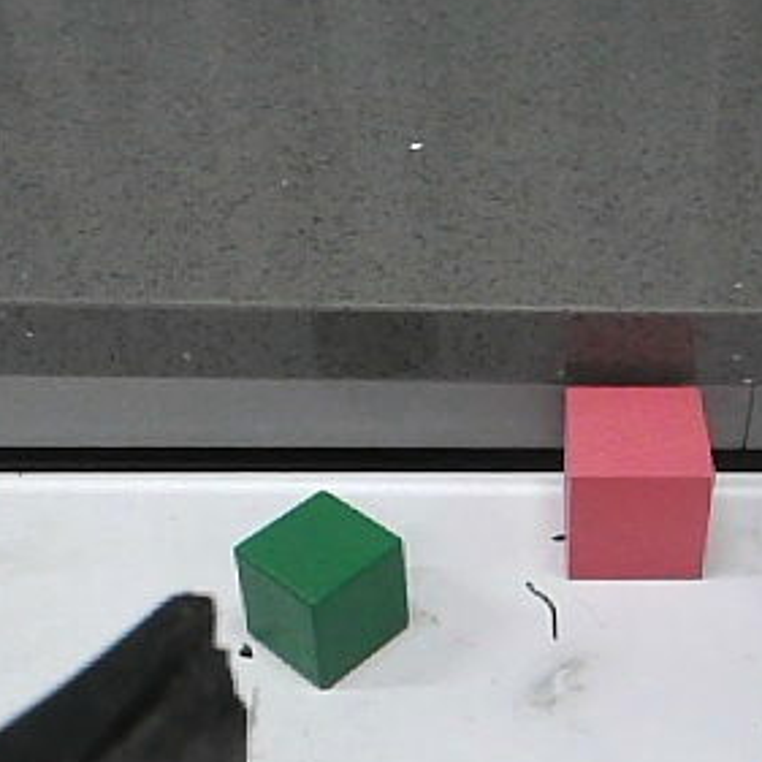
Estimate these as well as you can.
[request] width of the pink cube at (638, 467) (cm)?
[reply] 5.8
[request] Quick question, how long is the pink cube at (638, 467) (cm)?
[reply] 8.2
